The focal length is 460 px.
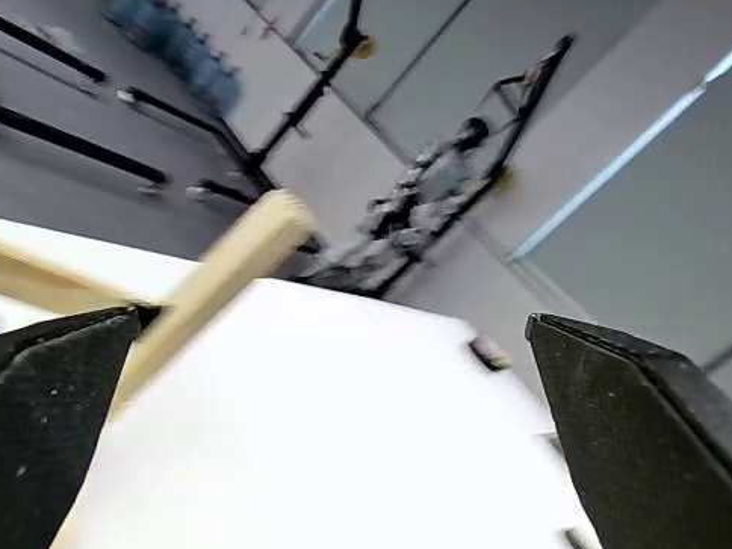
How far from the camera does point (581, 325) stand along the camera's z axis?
3.62 inches

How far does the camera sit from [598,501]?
0.078 metres

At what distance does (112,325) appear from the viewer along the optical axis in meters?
0.091

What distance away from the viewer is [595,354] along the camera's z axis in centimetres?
8.1

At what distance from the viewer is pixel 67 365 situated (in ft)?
0.243

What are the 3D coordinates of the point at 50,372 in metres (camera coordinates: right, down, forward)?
(-0.049, 0.015, 0.070)

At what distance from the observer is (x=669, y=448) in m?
0.063

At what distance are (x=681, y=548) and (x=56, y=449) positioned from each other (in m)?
0.093

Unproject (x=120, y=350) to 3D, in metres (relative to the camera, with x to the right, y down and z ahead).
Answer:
(-0.052, 0.016, 0.094)

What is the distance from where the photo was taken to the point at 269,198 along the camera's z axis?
0.233 metres

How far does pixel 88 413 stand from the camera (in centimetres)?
8.2

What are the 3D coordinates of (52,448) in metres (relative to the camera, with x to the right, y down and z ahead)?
(-0.051, 0.028, 0.072)

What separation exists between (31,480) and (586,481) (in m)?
0.091

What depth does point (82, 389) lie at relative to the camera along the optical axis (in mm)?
79
